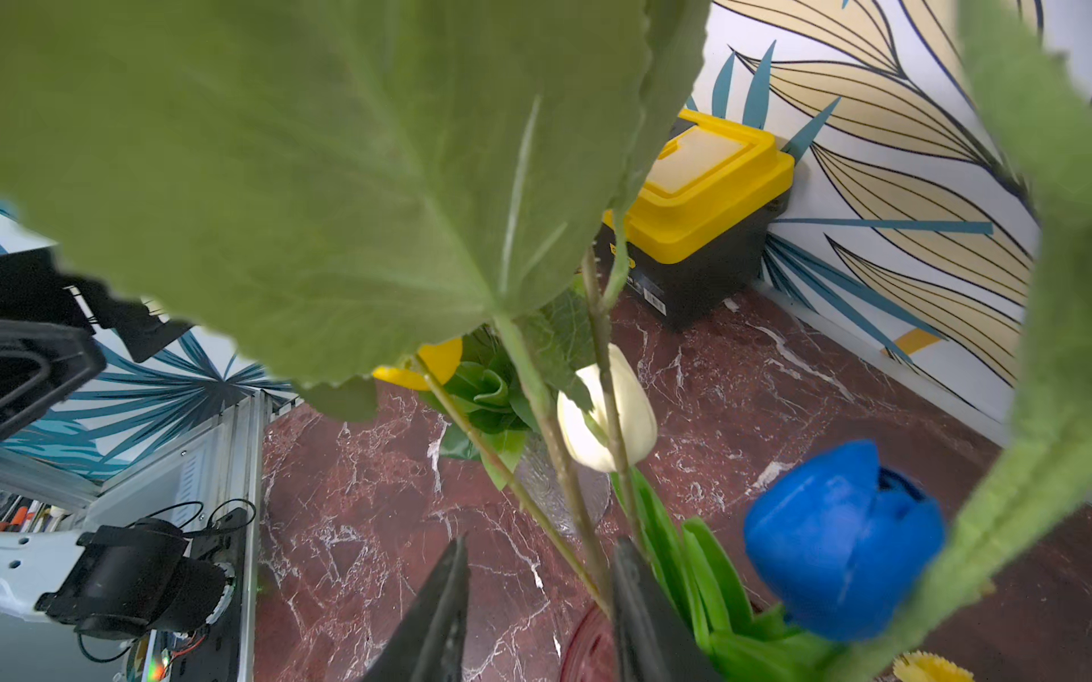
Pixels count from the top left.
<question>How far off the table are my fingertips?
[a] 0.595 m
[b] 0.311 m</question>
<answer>[b]</answer>
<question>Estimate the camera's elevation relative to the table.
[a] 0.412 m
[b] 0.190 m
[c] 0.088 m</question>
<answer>[a]</answer>
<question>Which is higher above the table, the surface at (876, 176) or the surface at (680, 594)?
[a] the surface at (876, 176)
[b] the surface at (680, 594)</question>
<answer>[b]</answer>
